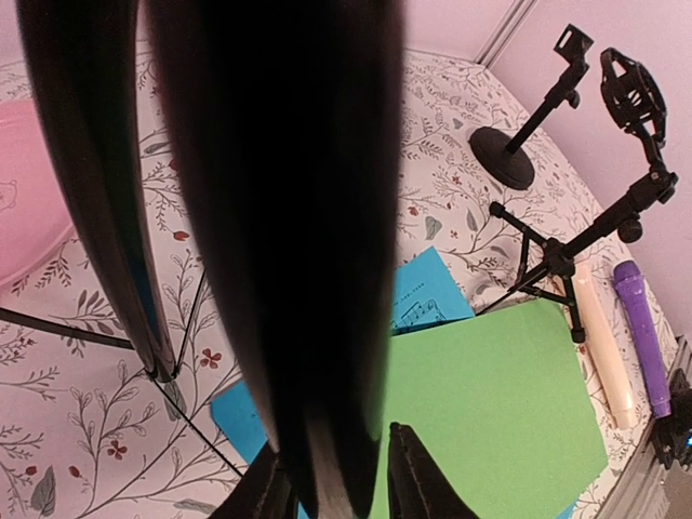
In the gripper's frame, the pink container located at (32, 184)'s up/down displacement from the approach line is 4.3 centimeters up.
Along the camera's viewing axis, the pink container located at (32, 184) is 22.4 centimeters out.
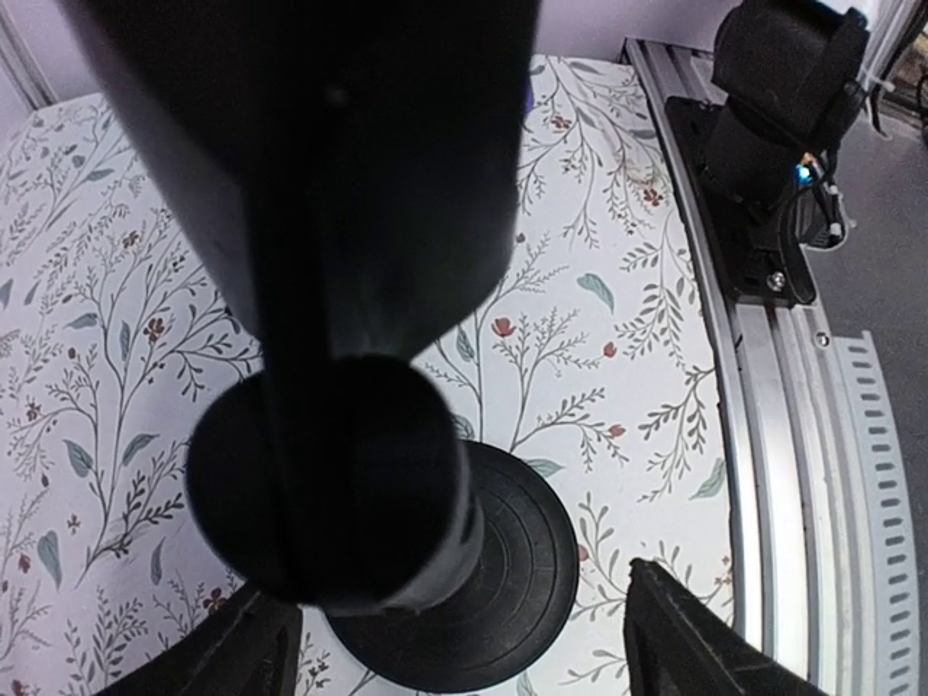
Along the camera's viewing axis, the ribbed aluminium rail located at (790, 464) is 21.4 centimeters out.
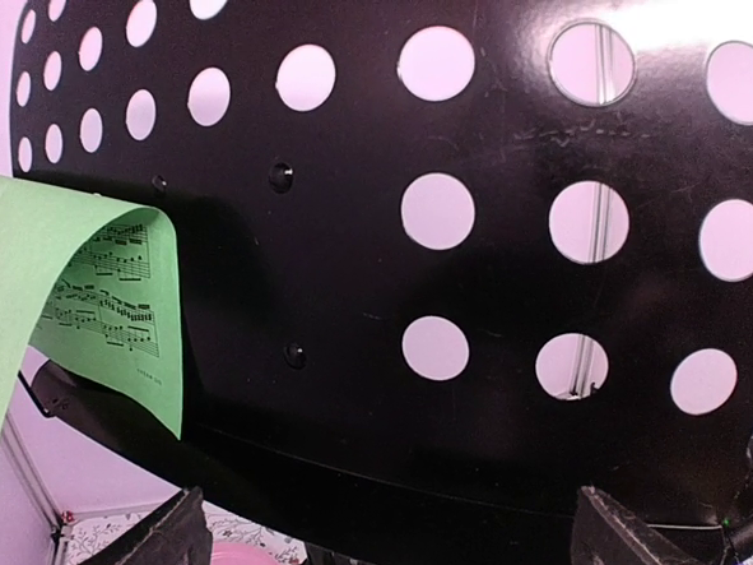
Along the camera's viewing axis, the green sheet located at (60, 306) is 21.5 centimeters out.
